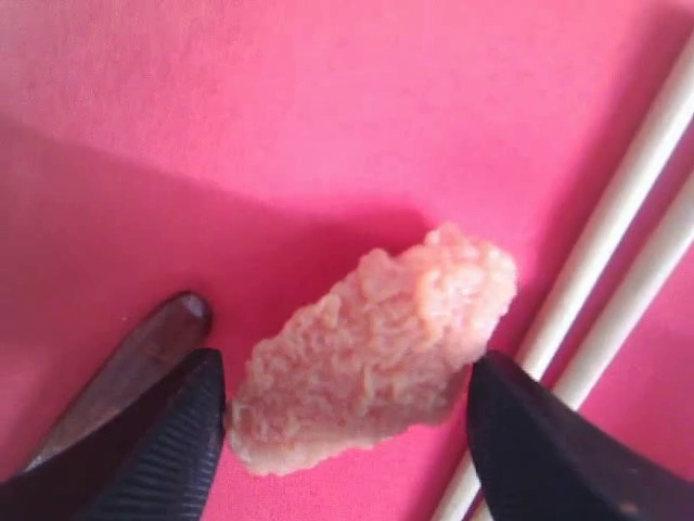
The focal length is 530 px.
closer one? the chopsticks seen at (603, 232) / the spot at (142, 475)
the spot at (142, 475)
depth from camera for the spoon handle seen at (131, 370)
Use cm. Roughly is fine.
13 centimetres
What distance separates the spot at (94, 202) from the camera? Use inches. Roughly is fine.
5 inches
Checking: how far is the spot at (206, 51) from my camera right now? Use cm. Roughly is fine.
10 centimetres
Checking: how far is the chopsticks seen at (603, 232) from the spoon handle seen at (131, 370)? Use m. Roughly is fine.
0.11 metres
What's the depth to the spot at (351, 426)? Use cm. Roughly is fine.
11 centimetres
